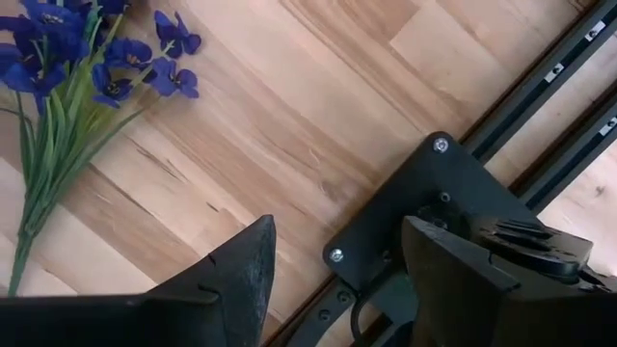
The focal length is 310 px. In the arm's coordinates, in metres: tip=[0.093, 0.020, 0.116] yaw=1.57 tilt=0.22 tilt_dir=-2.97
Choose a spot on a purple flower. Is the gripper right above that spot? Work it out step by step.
Purple flower: at (174, 33)
Spot straight below the gripper: (335, 171)
Offset right in the image ≈ -0.118 m
Offset up in the image ≈ 0.102 m
Image right, in the arm's axes = (cos(yaw), sin(yaw)) = (cos(1.57), sin(1.57)) = (0.001, 1.000)
Image up, in the arm's axes = (-sin(yaw), cos(yaw)) = (-1.000, 0.001)
Move = offset right × image right + offset up × image up = -0.118 × (0.001, 1.000) + 0.102 × (-1.000, 0.001) = (-0.102, -0.118) m
New position = tip + move = (0.093, 0.020) + (-0.102, -0.118) = (-0.009, -0.098) m
Length of the move = √((-0.102)² + (-0.118)²) = 0.156 m
Lined up (within 0.02 m)? 0.156 ≥ 0.02, so no
